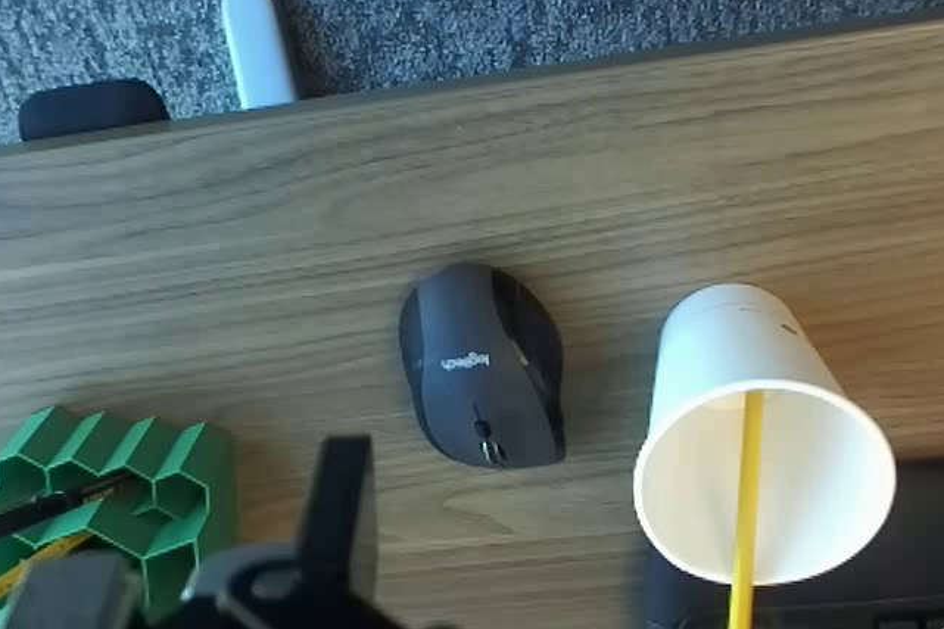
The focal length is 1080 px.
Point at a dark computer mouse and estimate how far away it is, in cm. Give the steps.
Position in the image: (482, 349)
Endpoints: (479, 265), (483, 465)
Span in pixels = sqrt((483 - 479)^2 + (465 - 265)^2) = 200 px
Actual span: about 8.9 cm
Depth = focal length * actual span / span in pixels = 1080 * 8.9 / 200 = 48.1 cm
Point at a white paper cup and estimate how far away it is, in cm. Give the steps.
Position in the image: (737, 346)
Endpoints: (640, 525), (832, 378)
Span in pixels = sqrt((832 - 640)^2 + (525 - 378)^2) = 242 px
Actual span: about 8.6 cm
Depth = focal length * actual span / span in pixels = 1080 * 8.6 / 242 = 38.4 cm
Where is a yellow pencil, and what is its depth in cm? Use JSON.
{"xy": [750, 423], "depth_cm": 43.1}
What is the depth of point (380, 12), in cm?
119.3
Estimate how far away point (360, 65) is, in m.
1.23
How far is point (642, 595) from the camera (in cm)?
55.2
